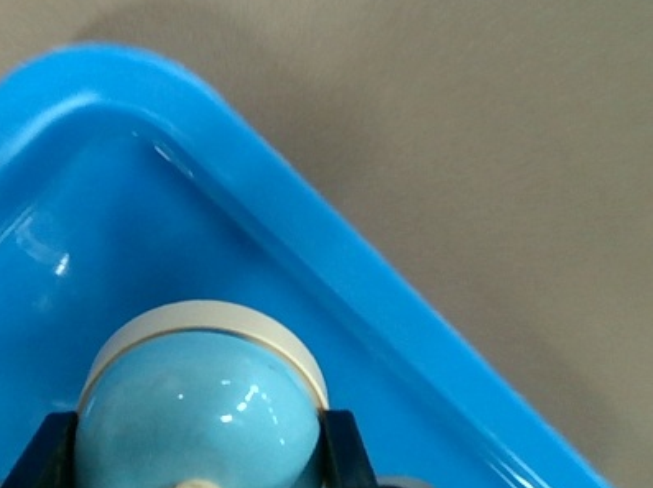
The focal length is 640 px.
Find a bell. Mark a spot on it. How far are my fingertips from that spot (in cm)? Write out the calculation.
Where the fingertips would meet: at (198, 439), depth ≈ 16.4 cm
Bell: at (198, 444), depth ≈ 12.9 cm
Forward = object depth − fingertip depth = 12.9 − 16.4 = -3.5 cm
Right of the fingertips ≈ 0.2 cm
Down from the fingertips ≈ -1.2 cm
Straight-line distance = √(forward² + right² + down²) = √((-3.5)² + 0.2² + (-1.2)²) = 3.7 cm
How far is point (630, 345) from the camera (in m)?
0.20
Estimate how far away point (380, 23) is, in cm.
17.0
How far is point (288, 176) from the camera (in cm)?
14.8
